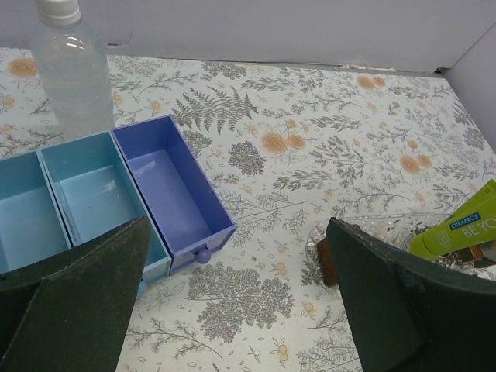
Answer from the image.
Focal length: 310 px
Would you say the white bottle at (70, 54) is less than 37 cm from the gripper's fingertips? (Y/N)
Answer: Y
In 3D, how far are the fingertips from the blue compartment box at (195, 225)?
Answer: Looks like 247 mm.
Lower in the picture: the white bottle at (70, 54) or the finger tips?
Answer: The finger tips are lower in the picture.
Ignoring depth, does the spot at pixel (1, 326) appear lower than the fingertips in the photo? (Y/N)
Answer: Y.
